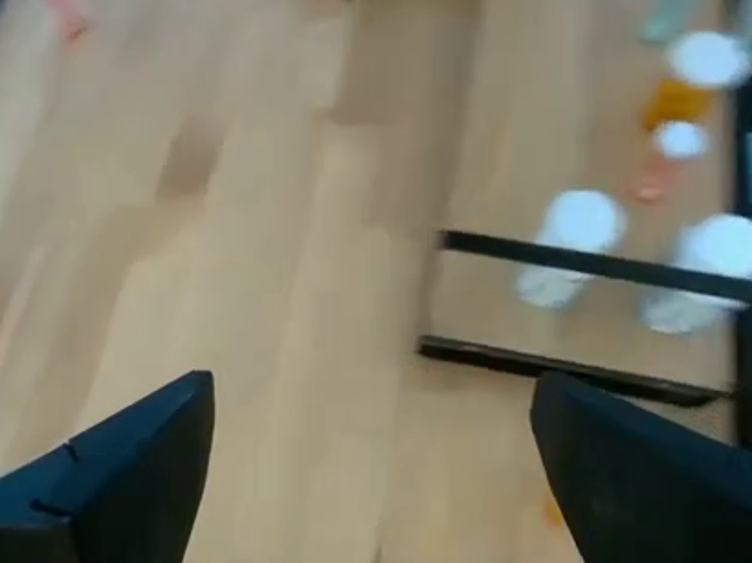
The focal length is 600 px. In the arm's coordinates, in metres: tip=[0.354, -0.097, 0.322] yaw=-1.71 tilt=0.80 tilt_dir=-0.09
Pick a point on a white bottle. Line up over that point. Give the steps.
White bottle: at (582, 226)
Spot straight below the gripper: (356, 541)
Error right in the image ≈ 0.132 m
Error up in the image ≈ 0.158 m
Image right, in the arm's axes = (cos(yaw), sin(yaw)) = (cos(-1.71), sin(-1.71)) = (-0.139, -0.990)
Image up, in the arm's axes = (-sin(yaw), cos(yaw)) = (0.990, -0.139)
Move = error right * image right + error up * image up = 0.132 * (-0.139, -0.990) + 0.158 * (0.990, -0.139) = (0.138, -0.153) m
New position = tip + move = (0.354, -0.097) + (0.138, -0.153) = (0.492, -0.250) m
Length of the move = sqrt(0.138^2 + (-0.153)^2) = 0.206 m
Already lined up (within 0.02 m)? 0.206 >= 0.02, so no
